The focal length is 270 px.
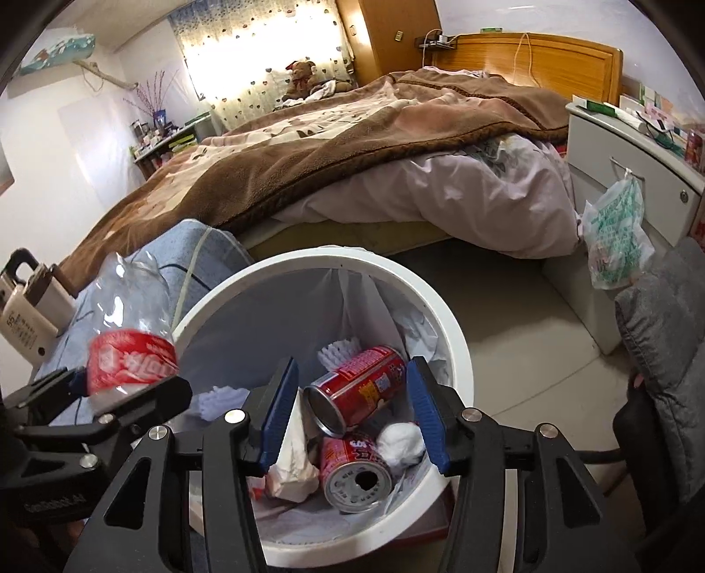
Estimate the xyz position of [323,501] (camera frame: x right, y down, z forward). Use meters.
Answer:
(-0.021, 0.157, 0.165)

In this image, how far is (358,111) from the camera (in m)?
0.91

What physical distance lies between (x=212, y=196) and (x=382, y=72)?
64.32 inches

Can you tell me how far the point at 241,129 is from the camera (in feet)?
4.35

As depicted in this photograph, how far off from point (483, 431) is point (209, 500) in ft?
0.25

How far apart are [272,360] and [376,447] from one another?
0.14 metres

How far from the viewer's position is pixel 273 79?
1.81m

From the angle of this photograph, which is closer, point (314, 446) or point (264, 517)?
point (264, 517)

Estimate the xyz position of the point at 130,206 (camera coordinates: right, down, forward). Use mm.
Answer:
(-897, -366, 787)

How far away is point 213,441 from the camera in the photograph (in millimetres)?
62

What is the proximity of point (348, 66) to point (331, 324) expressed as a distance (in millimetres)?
2563

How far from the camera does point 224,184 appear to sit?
1.651 ft

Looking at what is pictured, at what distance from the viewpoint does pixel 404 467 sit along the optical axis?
161 millimetres

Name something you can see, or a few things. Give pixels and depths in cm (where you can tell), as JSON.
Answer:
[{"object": "plastic bag", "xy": [617, 238]}, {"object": "white paper ball", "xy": [401, 443], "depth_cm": 17.2}, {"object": "grey cabinet", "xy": [626, 146]}, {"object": "crumpled tissue", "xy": [293, 463], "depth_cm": 15.9}, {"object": "kettle", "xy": [27, 309]}, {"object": "bed", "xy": [353, 146], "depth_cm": 48.4}]

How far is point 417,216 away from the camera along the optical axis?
53.7 cm

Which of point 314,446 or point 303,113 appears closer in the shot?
point 314,446

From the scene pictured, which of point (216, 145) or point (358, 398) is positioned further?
point (216, 145)

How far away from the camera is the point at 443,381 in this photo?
0.535 ft
